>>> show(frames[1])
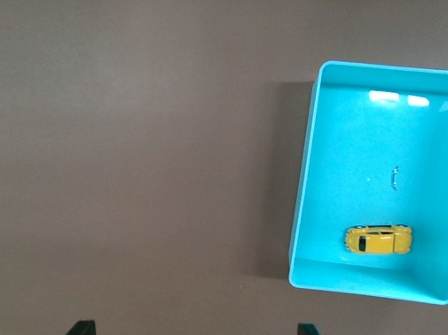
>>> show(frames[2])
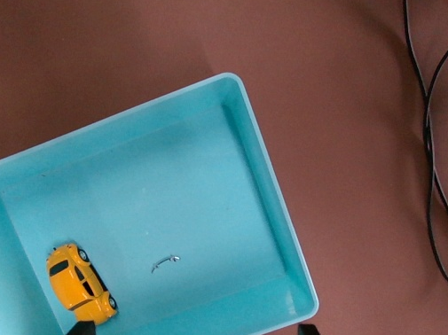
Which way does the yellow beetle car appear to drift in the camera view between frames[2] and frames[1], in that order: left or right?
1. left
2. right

2

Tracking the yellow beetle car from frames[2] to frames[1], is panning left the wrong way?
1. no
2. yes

2

